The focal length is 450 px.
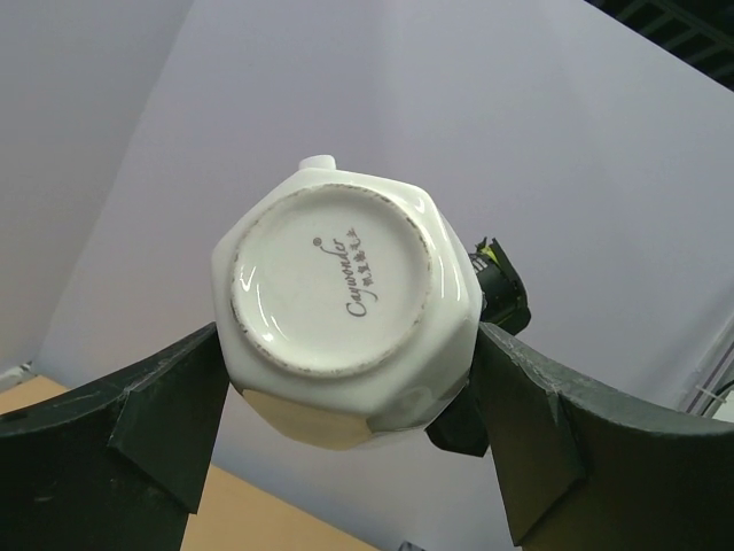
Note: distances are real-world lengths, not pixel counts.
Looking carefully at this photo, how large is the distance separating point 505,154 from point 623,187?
19.7 centimetres

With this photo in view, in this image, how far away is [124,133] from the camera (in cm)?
69.4

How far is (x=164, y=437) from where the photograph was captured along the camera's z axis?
0.100 m

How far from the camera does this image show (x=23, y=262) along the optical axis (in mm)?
630

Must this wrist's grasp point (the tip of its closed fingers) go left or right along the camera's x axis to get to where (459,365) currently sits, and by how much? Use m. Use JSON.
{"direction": "right", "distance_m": 0.030}

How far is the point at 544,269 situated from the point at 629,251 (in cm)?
14.0

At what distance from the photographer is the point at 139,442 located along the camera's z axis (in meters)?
0.090

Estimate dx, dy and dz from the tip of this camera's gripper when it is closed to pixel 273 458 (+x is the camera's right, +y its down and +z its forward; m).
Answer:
(-0.165, 0.295, 0.639)

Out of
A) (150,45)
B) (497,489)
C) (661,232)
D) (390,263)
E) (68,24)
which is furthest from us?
(497,489)

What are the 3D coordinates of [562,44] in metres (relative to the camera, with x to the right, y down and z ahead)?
(0.295, -0.364, 0.680)

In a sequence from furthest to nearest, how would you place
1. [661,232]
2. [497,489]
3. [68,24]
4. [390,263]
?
[497,489] > [661,232] > [68,24] > [390,263]

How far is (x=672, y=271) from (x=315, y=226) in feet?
2.617

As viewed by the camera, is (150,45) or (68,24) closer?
(68,24)

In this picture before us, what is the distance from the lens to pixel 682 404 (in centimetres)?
75.6

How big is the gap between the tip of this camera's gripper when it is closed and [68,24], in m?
0.582

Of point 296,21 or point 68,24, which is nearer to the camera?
point 68,24

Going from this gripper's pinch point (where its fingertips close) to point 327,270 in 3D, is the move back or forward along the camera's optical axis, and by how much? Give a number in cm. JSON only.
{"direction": "back", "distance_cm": 3.9}

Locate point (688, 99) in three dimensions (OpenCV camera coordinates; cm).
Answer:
(49.5, -28.4, 69.0)

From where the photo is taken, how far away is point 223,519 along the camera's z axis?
0.664 metres

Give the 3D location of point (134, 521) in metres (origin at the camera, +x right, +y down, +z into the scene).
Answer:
(-0.047, 0.047, 0.088)

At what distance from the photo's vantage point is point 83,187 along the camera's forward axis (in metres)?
0.665

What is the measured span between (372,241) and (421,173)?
0.627 meters

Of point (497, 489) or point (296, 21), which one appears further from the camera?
point (497, 489)

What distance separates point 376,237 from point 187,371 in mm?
58

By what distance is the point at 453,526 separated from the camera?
2.628 ft

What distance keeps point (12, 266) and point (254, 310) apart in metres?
0.690

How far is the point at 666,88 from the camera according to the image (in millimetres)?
688
